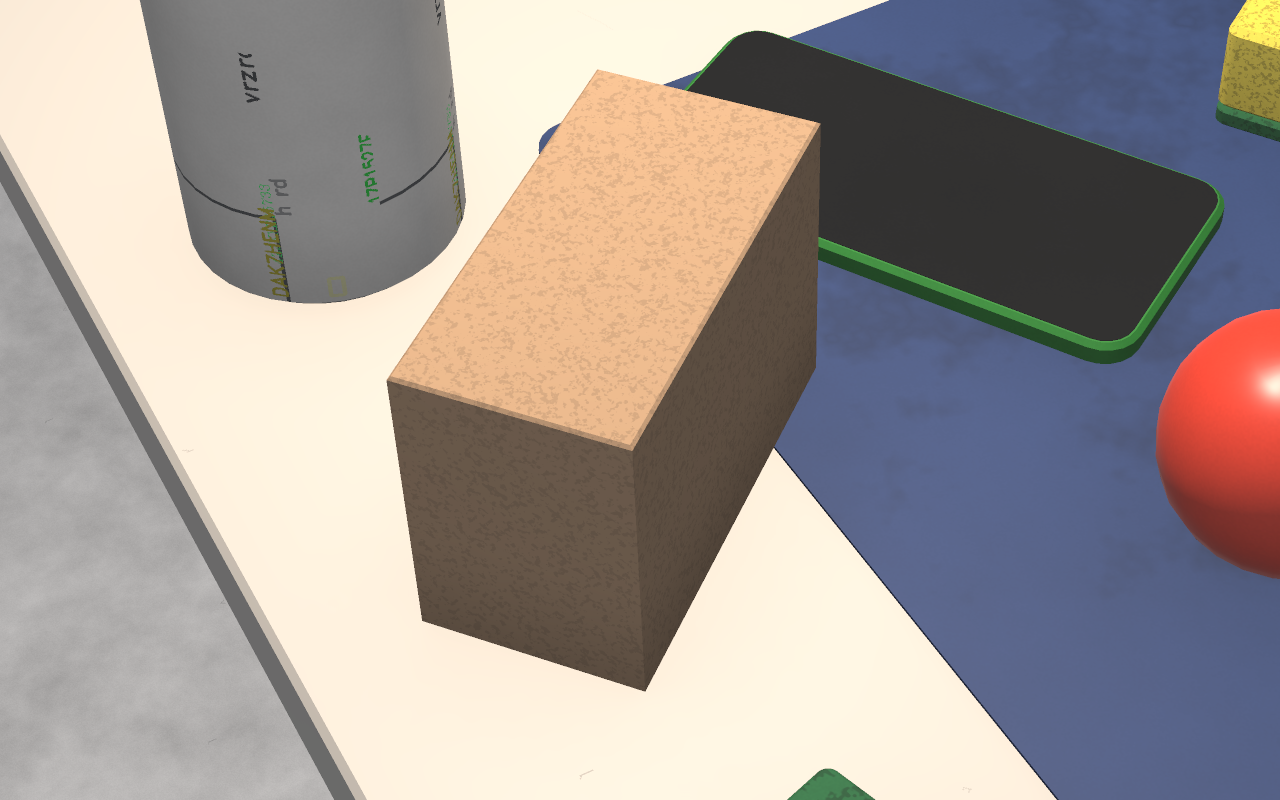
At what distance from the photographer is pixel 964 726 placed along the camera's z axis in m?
0.616

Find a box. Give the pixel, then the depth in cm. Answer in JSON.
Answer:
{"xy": [611, 375], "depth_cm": 57.8}

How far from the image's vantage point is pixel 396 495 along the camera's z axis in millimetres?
673

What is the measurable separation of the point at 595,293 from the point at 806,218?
0.075m

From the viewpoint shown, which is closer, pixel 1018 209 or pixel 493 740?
pixel 493 740

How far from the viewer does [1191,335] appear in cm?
70.2

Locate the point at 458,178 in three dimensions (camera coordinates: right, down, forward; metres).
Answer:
(-0.050, -0.061, 0.726)

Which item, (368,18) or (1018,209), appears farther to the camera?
(1018,209)

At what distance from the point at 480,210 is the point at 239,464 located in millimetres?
113

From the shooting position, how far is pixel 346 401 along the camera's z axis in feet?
2.286

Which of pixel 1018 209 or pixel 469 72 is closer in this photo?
pixel 1018 209

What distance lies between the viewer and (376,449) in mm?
684

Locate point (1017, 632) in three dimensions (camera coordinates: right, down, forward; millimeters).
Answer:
(91, 56, 633)

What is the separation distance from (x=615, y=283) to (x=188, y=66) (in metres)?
0.141

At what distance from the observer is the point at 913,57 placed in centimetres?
78.8

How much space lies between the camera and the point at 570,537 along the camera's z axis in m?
0.594

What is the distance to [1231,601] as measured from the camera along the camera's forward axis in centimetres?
63.8

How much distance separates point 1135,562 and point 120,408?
1321mm
